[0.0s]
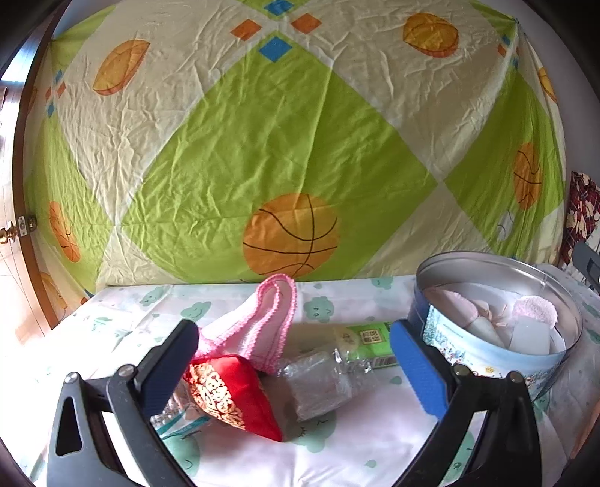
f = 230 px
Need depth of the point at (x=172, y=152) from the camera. 11.1 inches
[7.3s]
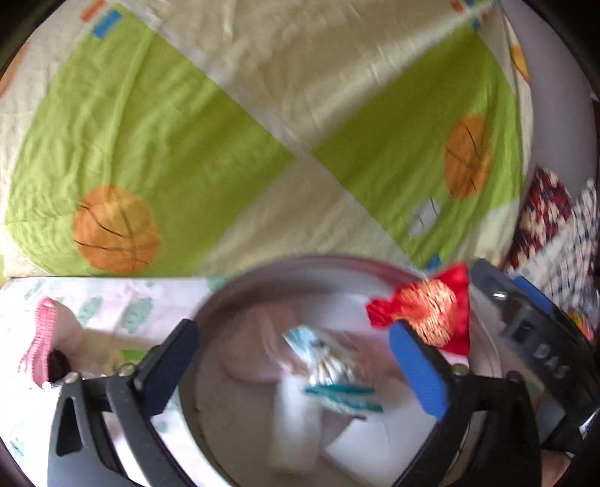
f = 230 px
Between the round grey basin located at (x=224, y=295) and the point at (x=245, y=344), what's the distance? 1.9 inches
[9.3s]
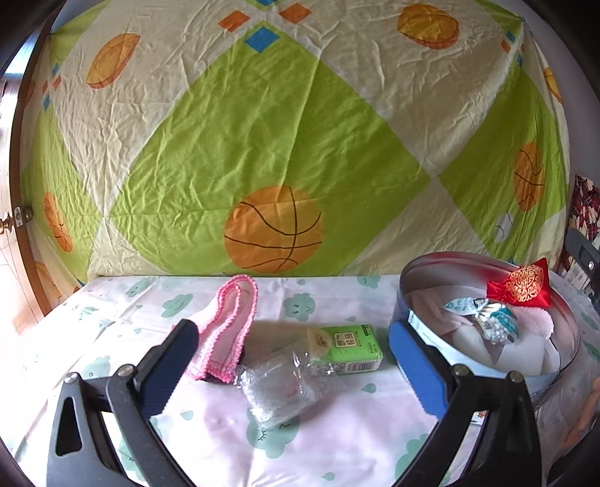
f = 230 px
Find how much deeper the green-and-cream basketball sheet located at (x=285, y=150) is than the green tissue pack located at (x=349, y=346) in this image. 3.0 inches
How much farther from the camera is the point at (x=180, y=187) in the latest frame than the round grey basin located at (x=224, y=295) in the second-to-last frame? 3.5 inches
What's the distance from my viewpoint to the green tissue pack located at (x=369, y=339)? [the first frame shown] 8.4 inches
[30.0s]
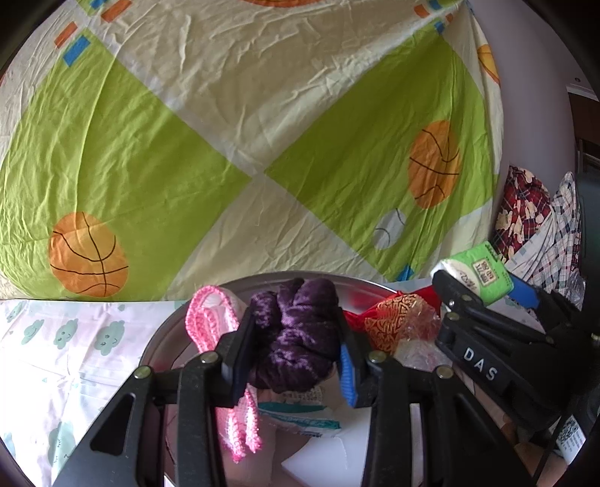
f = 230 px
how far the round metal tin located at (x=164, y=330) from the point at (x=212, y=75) 10.2 inches
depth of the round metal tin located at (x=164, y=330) 6.8 inches
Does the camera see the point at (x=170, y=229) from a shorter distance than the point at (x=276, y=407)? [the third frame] Nope
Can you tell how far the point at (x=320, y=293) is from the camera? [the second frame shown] 11.6 inches
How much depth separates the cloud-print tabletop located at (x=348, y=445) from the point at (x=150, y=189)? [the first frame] 6.9 inches
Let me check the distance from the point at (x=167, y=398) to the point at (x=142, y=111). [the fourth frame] 10.1 inches
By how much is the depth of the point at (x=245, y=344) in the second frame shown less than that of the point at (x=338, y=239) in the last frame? 5.6 inches
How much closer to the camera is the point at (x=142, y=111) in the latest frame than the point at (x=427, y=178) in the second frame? 5.1 inches
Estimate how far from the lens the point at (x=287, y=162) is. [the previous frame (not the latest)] 11.0 inches
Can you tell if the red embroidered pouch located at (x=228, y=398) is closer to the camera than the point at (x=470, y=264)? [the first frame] Yep
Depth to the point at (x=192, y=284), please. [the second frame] 11.8 inches
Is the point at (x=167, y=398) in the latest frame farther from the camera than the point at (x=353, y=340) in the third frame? Nope
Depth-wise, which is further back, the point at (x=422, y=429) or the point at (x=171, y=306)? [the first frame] The point at (x=171, y=306)
